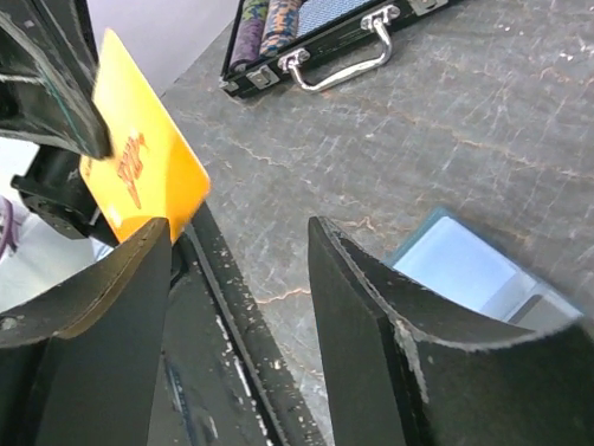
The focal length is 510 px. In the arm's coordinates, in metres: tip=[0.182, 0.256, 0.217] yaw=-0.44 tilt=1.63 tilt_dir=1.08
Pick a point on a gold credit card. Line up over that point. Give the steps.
Gold credit card: pixel (150, 182)
Spot straight below the gripper: (239, 226)
Error right in the image ≈ -0.018 m
Error up in the image ≈ 0.012 m
Image right, in the arm's axes = (cos(yaw), sin(yaw)) = (cos(-0.44), sin(-0.44)) = (0.905, -0.426)
Image up, in the arm's axes = (-sin(yaw), cos(yaw)) = (0.426, 0.905)
Move = error right · image right + error up · image up = -0.018 · (0.905, -0.426) + 0.012 · (0.426, 0.905) = (-0.011, 0.019) m
Goal = tip + move = (0.182, 0.256) + (-0.011, 0.019) = (0.171, 0.275) m
Distance to move = √((-0.011)² + 0.019²) = 0.022 m
Lined up already (within 0.02 m)? 0.022 ≥ 0.02, so no
